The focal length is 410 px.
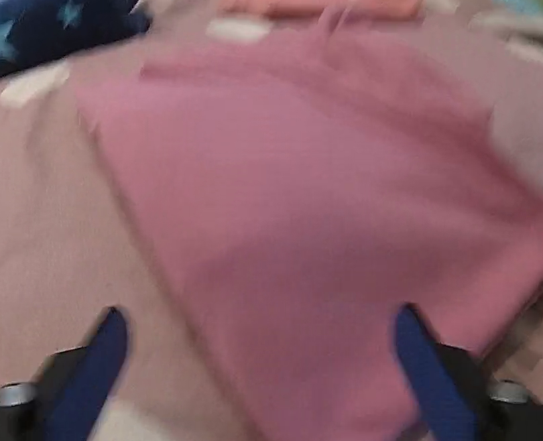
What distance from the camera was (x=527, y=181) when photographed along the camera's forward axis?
8.14 inches

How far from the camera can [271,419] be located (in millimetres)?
136

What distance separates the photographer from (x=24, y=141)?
0.777ft

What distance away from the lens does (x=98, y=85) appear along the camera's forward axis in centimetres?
27.7

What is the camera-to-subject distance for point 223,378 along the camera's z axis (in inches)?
5.86

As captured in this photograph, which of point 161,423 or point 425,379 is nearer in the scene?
point 425,379

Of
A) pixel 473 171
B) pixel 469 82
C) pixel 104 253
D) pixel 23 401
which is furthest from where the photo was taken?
pixel 469 82

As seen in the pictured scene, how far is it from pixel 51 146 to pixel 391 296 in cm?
21.7

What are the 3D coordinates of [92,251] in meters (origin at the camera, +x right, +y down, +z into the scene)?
(-0.085, 0.016, 0.184)

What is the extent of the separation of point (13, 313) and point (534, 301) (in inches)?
9.95

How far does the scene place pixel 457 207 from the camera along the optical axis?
0.645ft

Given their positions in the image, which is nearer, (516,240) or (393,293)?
(393,293)

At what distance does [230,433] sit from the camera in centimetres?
13.4

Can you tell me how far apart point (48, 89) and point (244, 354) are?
264 millimetres

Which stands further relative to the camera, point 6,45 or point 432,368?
point 6,45

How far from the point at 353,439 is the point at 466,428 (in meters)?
0.072

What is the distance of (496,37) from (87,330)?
47.3 centimetres

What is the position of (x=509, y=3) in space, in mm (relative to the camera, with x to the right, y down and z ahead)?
(516, -457, 686)

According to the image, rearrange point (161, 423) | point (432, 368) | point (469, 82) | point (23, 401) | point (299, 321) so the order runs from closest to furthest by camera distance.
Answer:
1. point (23, 401)
2. point (432, 368)
3. point (161, 423)
4. point (299, 321)
5. point (469, 82)

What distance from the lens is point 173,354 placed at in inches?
6.04

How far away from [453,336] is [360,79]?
0.184 meters

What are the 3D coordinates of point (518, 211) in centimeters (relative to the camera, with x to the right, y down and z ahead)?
(13.7, -0.4, 19.9)

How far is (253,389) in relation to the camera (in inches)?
5.62
